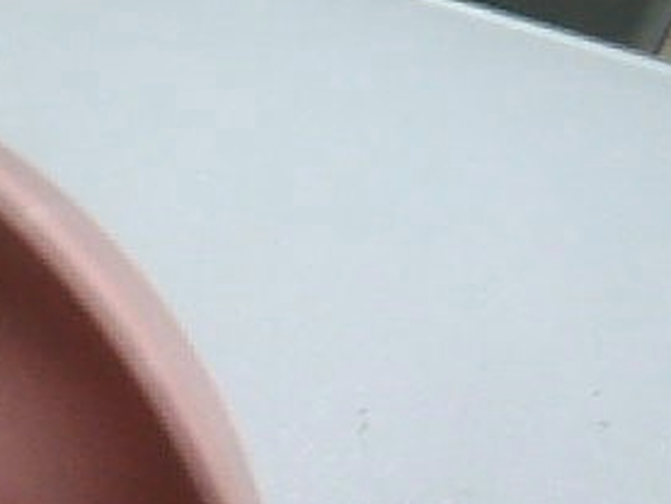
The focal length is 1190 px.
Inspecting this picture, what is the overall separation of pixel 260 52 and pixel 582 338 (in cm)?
22.7

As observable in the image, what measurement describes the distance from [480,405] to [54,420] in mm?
312

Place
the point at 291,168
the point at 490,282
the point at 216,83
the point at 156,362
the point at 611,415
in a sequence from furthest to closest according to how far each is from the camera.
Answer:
the point at 216,83 → the point at 291,168 → the point at 490,282 → the point at 611,415 → the point at 156,362

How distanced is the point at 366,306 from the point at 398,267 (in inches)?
1.11

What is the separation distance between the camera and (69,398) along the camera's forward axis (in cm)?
13.9

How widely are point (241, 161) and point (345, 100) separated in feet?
0.239

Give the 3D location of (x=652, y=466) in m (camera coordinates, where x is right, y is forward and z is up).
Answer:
(0.112, 0.430, -0.076)

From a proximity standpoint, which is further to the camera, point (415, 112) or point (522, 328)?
point (415, 112)

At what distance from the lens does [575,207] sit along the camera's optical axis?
21.14 inches

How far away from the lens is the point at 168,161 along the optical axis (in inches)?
20.69

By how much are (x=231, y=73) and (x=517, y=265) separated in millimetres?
175

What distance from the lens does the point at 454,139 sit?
1.853ft

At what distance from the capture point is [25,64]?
56.8cm

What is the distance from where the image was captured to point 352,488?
15.90 inches

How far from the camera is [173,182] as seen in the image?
1.688 ft

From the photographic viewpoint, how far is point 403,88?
1.939 ft

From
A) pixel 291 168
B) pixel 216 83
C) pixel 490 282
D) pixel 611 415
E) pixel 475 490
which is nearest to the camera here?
pixel 475 490

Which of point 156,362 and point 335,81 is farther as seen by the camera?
point 335,81

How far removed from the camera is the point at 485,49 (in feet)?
2.057

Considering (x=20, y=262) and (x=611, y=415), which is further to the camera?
(x=611, y=415)

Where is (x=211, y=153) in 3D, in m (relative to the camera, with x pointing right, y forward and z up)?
(-0.056, 0.534, 0.044)

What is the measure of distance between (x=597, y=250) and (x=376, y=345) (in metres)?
0.117

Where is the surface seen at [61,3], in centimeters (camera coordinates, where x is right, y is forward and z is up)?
(-14.1, 61.3, 12.8)
